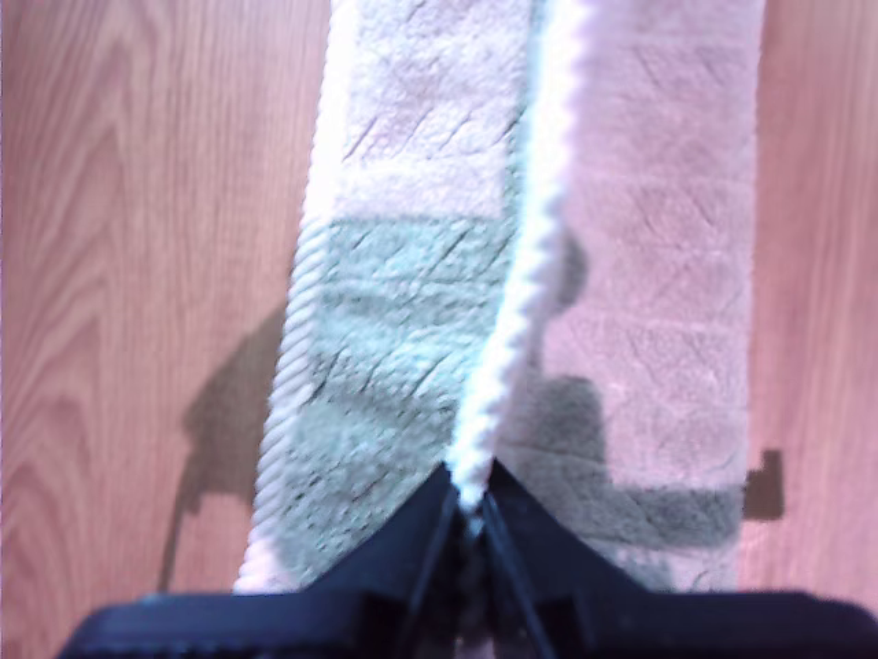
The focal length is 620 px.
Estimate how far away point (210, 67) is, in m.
0.23
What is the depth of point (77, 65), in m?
0.24
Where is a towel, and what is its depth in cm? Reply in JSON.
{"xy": [446, 326], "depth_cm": 19.2}
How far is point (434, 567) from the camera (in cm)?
8.8
